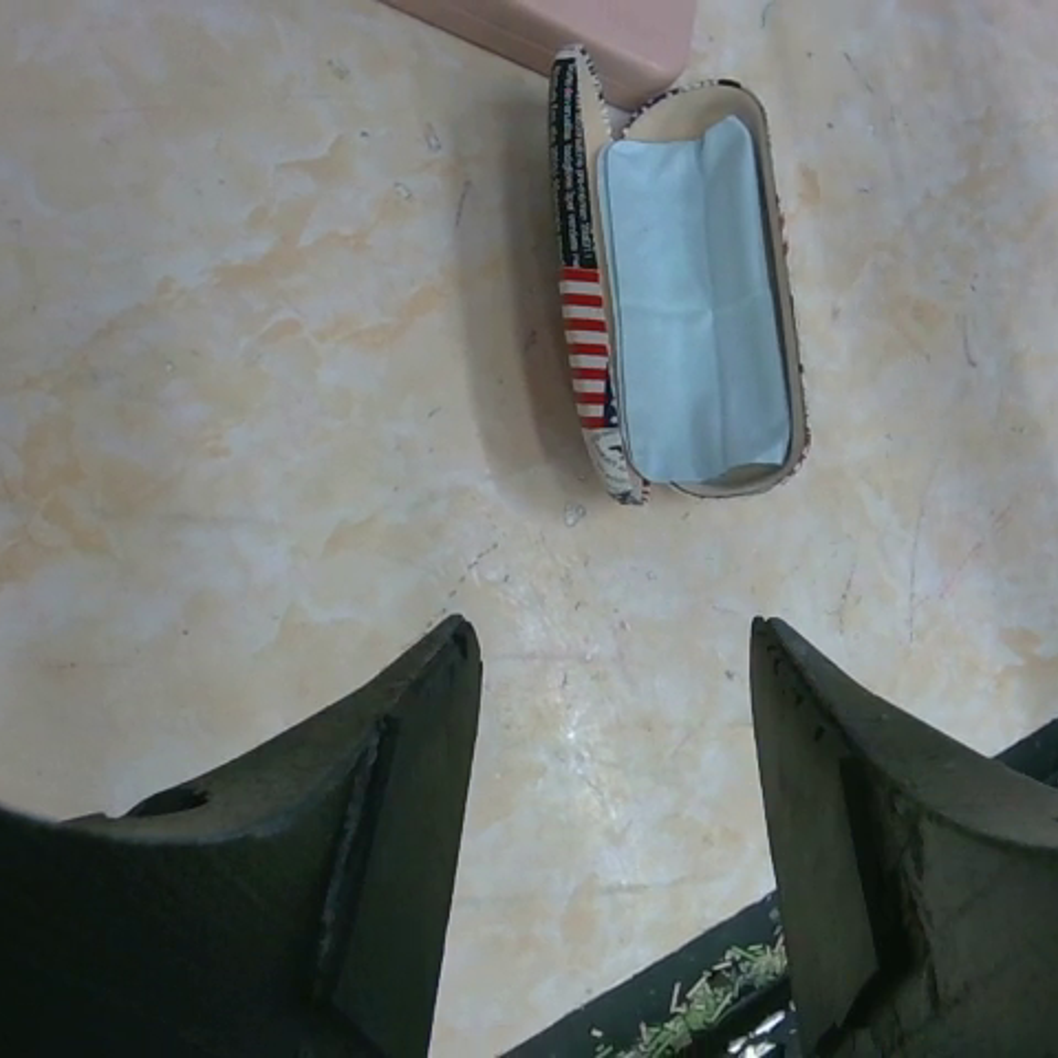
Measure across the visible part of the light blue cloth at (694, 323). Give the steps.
True span ≈ 13.4 cm
Edges: (671, 145), (714, 477)
Span in the image = √((714 - 671)² + (477 - 145)²) = 335 px
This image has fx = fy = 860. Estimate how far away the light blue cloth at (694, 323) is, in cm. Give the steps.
Distance from the camera = focal length × true span / span in the image = 860 × 13.4 / 335 = 34.4 cm
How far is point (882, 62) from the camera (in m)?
0.425
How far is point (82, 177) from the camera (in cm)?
25.9
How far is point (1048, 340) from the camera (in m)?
0.454
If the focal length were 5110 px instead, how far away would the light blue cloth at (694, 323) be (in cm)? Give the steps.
Distance from the camera = focal length × true span / span in the image = 5110 × 13.4 / 335 = 204.4 cm
